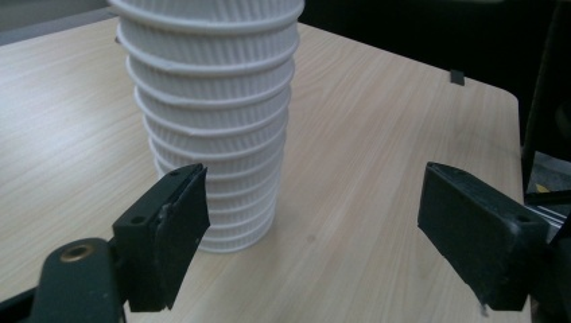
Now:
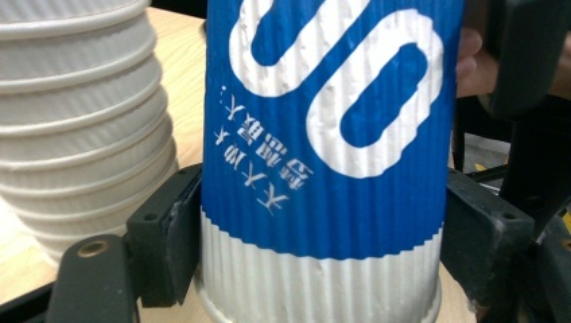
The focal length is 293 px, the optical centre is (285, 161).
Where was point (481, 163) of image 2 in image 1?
[543, 184]
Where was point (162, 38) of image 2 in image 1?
hidden
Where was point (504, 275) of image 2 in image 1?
on the gripper
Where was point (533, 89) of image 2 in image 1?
moved
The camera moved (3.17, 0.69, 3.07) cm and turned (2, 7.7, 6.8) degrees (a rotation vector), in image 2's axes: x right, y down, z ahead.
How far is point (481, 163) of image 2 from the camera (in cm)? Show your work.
Same point in image 1: (543, 184)
Lens distortion: small
With the camera's turn undone = (543, 184) rotated by (-2, -7.7, -6.8) degrees = (482, 166)
Disparity in y = 166 - 163 = 3 px, too small to triangulate
Depth: about 148.5 cm
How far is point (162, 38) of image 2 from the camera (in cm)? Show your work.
Same point in image 1: hidden, so can't triangulate
Depth: about 43.7 cm
